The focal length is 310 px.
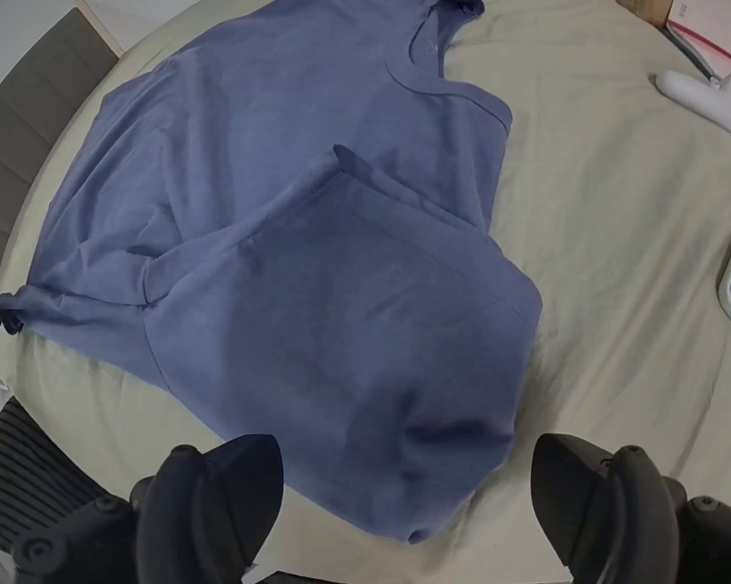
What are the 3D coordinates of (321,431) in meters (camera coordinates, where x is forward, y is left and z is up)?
(0.172, 0.028, -0.082)

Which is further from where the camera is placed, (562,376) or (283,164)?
(283,164)

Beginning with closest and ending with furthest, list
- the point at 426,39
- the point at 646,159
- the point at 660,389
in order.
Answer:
the point at 660,389 < the point at 646,159 < the point at 426,39

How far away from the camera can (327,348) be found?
186mm

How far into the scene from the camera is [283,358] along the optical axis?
0.625 ft

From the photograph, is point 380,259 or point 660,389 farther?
point 380,259

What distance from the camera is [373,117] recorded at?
0.604ft

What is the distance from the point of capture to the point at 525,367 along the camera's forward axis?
0.13 meters

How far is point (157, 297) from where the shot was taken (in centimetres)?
23.2

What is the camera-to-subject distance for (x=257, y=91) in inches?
8.91

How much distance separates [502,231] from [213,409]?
0.721ft

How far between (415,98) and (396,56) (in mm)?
65

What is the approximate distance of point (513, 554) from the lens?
0.348ft

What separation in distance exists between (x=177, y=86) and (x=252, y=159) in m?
0.23

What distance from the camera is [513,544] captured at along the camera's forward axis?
0.11m

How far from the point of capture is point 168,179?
0.726 ft

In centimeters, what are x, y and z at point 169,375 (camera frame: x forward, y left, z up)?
(21.4, 16.0, -6.5)

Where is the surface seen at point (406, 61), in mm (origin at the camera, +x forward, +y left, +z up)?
(196, -26, 180)

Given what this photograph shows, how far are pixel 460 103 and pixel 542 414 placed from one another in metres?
0.18

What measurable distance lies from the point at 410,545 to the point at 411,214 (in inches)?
7.04

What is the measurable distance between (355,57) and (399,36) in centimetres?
5.0

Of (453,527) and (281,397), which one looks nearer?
(453,527)

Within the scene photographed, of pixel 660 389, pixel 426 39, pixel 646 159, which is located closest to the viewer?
pixel 660 389
